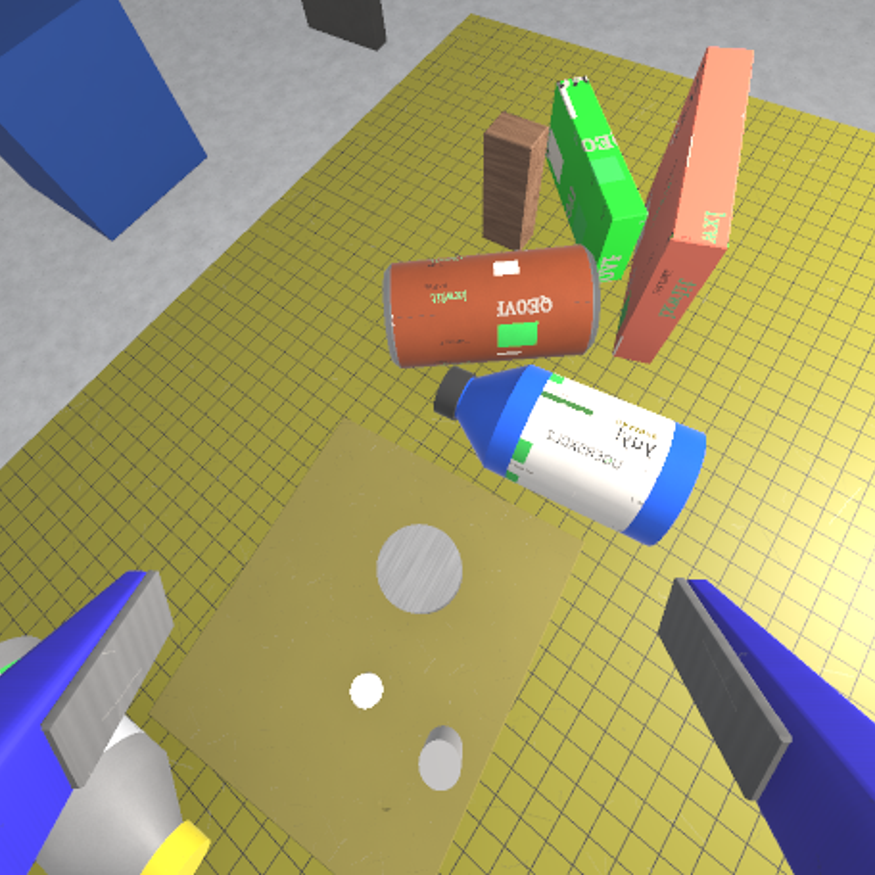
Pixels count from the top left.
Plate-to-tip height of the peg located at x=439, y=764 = 3.2 cm
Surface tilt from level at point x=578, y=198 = 90 deg
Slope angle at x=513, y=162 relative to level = 90 deg
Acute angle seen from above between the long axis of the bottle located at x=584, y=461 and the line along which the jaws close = 28 deg
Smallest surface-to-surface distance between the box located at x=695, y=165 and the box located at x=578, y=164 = 0.5 cm
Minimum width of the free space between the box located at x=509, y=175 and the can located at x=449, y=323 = 3.7 cm
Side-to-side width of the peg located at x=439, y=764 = 1.8 cm
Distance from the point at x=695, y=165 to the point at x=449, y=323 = 14.1 cm
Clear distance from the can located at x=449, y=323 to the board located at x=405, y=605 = 4.4 cm
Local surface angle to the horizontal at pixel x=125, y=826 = 38 deg
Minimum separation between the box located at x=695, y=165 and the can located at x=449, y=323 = 1.9 cm
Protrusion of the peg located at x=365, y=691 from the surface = 0.7 cm
